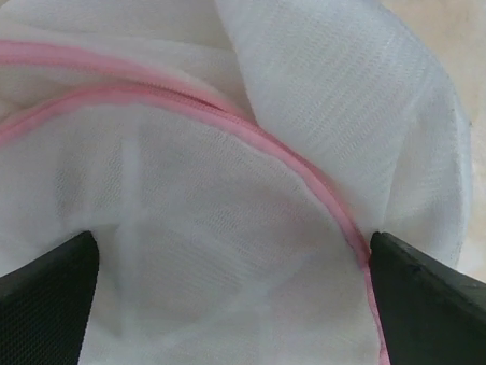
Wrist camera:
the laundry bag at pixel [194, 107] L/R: Left
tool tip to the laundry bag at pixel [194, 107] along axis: 1.0 in
